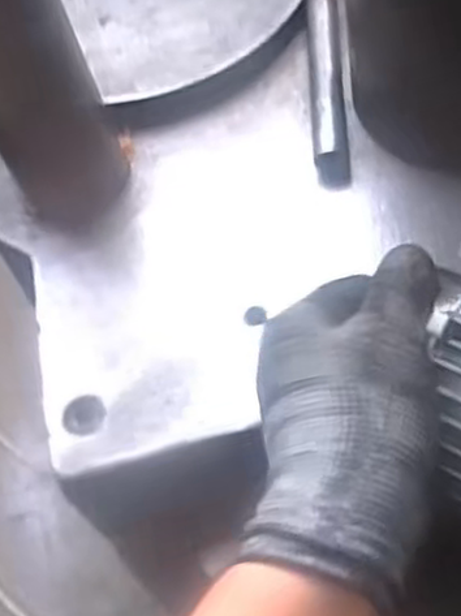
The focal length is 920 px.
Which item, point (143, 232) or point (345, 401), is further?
point (143, 232)

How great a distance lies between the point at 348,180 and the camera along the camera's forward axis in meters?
0.536

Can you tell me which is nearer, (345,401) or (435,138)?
(345,401)

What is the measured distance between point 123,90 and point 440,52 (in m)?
0.197

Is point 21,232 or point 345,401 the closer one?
point 345,401

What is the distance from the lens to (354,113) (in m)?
0.553

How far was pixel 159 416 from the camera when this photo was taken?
18.77 inches

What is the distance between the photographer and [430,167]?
528 millimetres

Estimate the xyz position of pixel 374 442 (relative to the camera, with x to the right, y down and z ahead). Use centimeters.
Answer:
(5.2, 4.7, 32.9)

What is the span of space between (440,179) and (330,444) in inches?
9.81

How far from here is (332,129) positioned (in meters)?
0.525

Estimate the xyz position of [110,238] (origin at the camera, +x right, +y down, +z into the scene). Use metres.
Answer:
(-0.067, -0.040, 0.536)

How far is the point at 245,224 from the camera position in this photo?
1.749ft

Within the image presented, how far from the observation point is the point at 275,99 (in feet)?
1.864

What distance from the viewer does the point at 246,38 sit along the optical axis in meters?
0.576

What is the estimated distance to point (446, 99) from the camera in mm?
501

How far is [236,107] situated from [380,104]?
0.102m

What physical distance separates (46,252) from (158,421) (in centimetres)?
12.8

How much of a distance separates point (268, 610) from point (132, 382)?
0.656 ft

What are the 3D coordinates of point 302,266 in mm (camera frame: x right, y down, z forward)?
(41, -24, 514)

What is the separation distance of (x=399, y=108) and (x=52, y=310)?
22.3 cm
